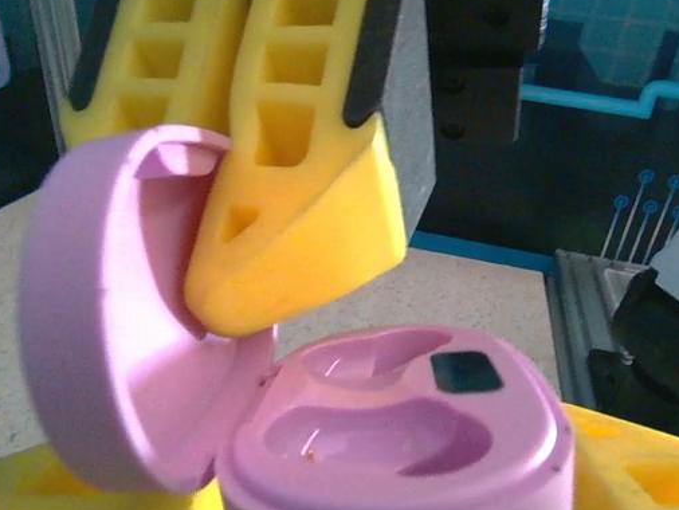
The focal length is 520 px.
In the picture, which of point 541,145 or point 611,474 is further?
point 541,145

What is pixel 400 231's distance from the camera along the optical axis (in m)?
0.088

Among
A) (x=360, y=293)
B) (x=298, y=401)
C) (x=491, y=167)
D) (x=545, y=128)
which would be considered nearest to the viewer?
(x=298, y=401)

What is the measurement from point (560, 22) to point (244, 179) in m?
0.624

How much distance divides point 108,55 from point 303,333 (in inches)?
17.75

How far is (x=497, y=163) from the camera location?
2.199ft

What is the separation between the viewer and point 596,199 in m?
0.657

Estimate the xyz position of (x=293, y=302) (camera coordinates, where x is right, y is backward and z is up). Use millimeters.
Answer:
(-7, -83, -7)

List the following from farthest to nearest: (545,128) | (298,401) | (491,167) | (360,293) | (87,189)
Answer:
(491,167) > (545,128) > (360,293) > (298,401) > (87,189)

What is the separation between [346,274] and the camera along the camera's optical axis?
8.6 cm

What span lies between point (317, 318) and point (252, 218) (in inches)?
18.80

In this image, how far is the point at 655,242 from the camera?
662 millimetres

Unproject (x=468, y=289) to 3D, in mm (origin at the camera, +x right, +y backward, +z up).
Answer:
(154, -613, -40)

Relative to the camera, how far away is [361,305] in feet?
1.874

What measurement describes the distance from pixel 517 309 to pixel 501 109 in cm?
49.7

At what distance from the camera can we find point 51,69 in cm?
74.4

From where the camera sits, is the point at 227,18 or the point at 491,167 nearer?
the point at 227,18

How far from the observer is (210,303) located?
0.242ft

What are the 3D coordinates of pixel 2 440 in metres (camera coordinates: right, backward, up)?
(-0.247, -0.401, -0.136)

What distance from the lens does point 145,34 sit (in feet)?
0.284

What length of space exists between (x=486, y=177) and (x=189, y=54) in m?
0.643

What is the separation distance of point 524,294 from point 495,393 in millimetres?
583

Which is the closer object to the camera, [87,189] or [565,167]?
[87,189]
